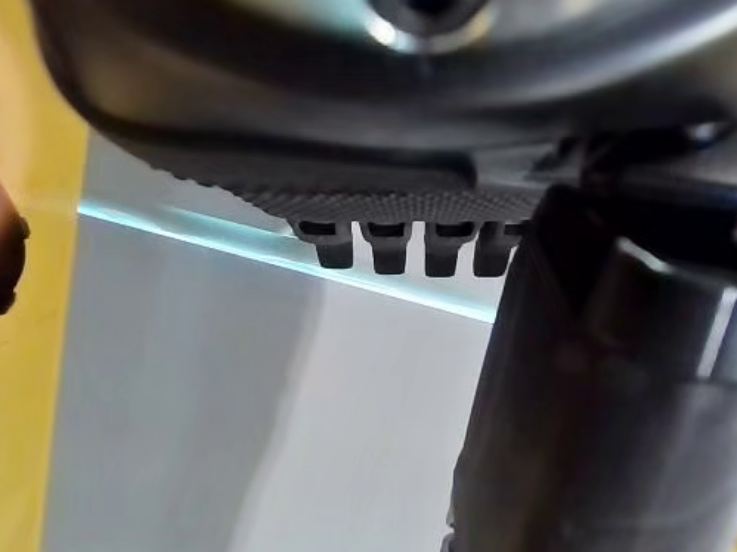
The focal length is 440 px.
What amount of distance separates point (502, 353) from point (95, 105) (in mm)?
66

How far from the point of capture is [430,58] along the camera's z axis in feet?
0.19

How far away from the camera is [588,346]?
47 millimetres

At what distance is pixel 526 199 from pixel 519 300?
0.066 ft

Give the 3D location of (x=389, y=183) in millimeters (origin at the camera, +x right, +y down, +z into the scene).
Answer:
(4, -14, 73)

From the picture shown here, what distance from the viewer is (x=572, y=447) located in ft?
0.16

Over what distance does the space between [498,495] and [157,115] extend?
0.07 meters

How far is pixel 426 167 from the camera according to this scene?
0.218 feet

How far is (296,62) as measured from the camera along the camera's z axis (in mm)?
60

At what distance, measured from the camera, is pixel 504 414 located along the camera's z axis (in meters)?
0.06

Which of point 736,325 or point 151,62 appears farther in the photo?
point 151,62

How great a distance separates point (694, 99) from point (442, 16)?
0.03 m

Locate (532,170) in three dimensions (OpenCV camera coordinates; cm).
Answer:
(2.4, -1.5, 6.4)

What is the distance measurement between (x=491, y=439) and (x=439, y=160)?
1.62 inches

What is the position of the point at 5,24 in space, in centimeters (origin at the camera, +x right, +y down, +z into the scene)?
(-19.1, -13.2, 26.4)

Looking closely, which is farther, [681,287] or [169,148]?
[169,148]

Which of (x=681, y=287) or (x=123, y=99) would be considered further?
(x=123, y=99)

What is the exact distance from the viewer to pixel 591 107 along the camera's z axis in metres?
0.06

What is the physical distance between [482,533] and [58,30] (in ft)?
0.29

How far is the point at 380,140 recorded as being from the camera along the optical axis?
0.06 m

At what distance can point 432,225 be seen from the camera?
134mm
